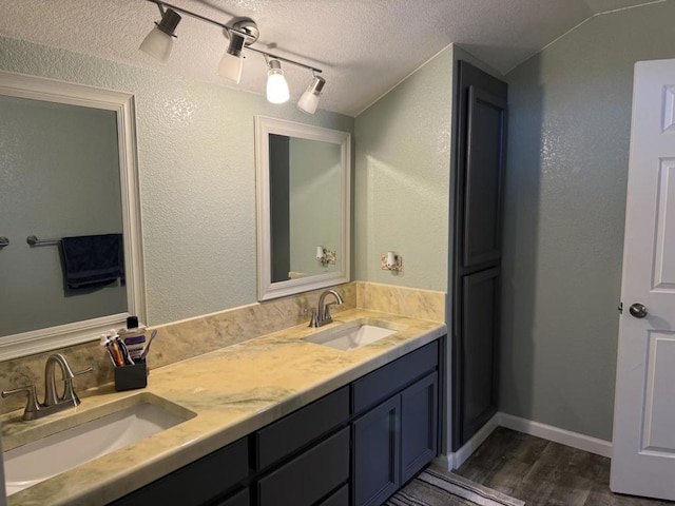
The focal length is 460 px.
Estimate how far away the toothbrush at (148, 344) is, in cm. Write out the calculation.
Edges: (156, 329), (142, 359)
True size parallel to the image plane ~ 12.0 cm
Apparent size = sqrt((156 - 142)**2 + (359 - 329)**2) = 33 px
Distance from the camera = focal length * true size / apparent size = 460 * 12.0 / 33 = 167.3 cm
